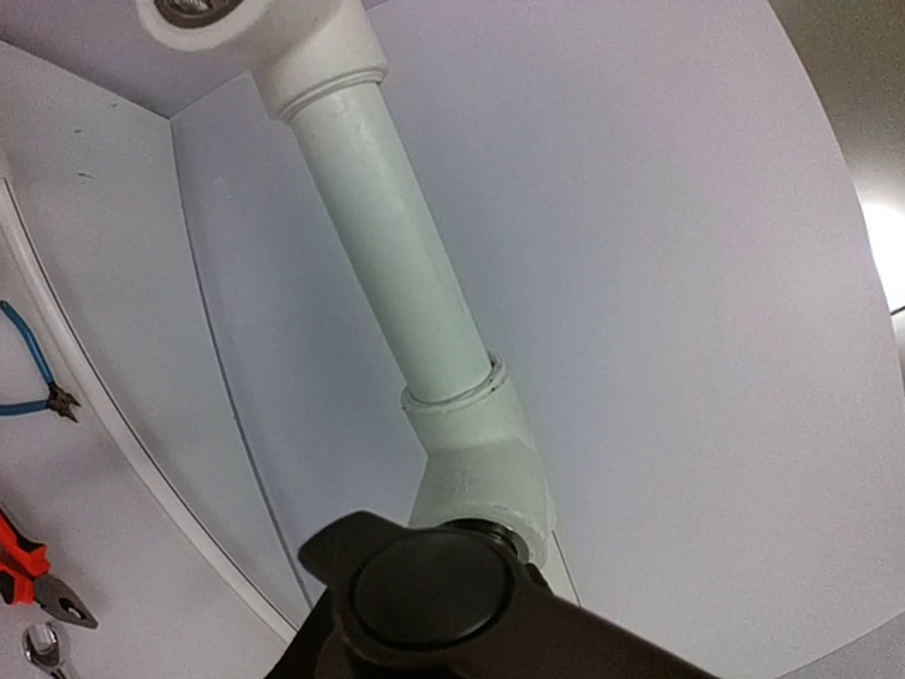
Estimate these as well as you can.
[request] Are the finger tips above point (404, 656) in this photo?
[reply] Yes.
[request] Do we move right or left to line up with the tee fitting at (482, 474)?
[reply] Right, I think.
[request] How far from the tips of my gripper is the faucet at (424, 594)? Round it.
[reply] Looks like 3 centimeters.
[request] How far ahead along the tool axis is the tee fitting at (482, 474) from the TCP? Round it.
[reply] 3 centimeters from the fingertips.
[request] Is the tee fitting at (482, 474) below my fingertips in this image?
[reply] No.
